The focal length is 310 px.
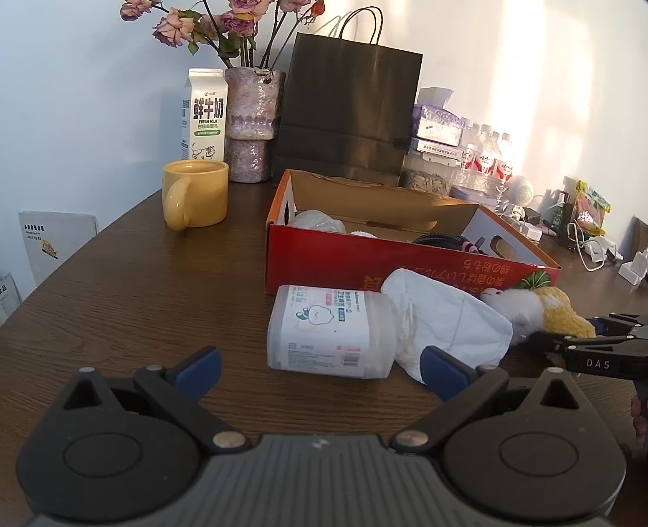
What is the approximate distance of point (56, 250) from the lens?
0.777 m

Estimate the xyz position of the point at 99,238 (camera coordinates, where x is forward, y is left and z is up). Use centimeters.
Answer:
(33.4, 29.8, 3.6)

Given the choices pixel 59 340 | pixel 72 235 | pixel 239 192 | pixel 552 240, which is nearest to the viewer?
pixel 59 340

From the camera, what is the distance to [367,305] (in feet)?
0.715

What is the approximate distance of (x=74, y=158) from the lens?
660 millimetres

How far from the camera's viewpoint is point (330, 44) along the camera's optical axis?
1.637ft

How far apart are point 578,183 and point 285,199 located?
89.8 cm

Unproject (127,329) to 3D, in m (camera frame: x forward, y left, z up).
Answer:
(0.213, 0.161, -0.053)

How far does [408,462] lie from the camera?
0.050 metres

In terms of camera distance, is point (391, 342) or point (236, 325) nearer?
point (391, 342)

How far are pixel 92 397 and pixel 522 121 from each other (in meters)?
0.936

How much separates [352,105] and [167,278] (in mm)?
471

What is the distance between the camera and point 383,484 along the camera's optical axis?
0.145 ft

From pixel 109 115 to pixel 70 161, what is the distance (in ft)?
0.686

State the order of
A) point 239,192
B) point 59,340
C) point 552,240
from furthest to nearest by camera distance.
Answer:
point 552,240, point 239,192, point 59,340

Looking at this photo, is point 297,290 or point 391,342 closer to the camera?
point 391,342

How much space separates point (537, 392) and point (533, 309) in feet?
0.705

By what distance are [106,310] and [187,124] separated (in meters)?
0.407

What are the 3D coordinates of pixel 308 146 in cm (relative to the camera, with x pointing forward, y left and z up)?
(58.9, 3.1, 23.3)

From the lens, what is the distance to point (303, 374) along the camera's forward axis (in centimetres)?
20.9

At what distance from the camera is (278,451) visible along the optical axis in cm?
5.3

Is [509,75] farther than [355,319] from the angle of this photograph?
Yes

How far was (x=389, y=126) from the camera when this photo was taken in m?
0.567
